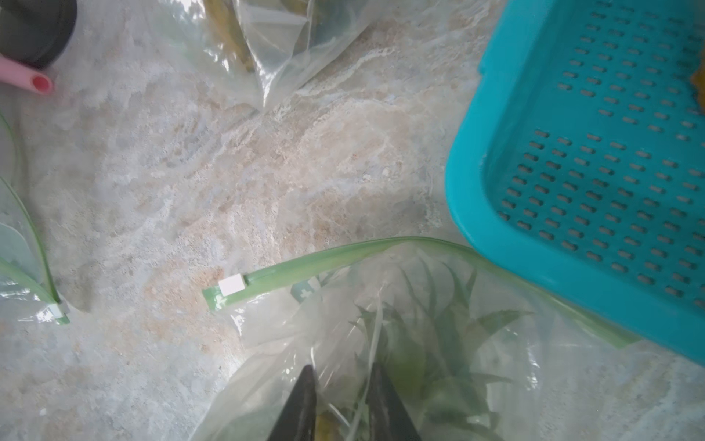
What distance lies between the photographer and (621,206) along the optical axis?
6.82 inches

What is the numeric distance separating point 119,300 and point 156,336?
2.32 inches

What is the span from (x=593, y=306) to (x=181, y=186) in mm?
312

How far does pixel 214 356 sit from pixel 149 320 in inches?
3.13

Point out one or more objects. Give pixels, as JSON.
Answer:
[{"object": "green zip strip", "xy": [324, 259]}, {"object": "zip-top bag", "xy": [267, 363]}, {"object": "white slider", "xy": [231, 285]}]

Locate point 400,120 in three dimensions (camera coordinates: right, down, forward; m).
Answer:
(0.051, -0.091, 0.213)

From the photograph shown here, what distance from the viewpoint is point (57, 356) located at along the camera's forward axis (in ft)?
0.855

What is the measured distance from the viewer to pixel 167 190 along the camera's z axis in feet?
0.836

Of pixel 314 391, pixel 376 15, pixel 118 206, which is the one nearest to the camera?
pixel 314 391

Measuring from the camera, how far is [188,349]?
0.757 ft

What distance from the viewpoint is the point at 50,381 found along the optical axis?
259mm

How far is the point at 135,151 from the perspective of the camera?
0.883 ft

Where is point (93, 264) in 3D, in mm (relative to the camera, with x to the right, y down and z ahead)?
(-265, 30, 264)

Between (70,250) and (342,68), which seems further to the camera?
(70,250)

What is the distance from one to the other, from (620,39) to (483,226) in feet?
0.714

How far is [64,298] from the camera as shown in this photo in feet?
0.876

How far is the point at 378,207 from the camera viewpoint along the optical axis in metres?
0.209

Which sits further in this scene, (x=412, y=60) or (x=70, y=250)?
(x=70, y=250)
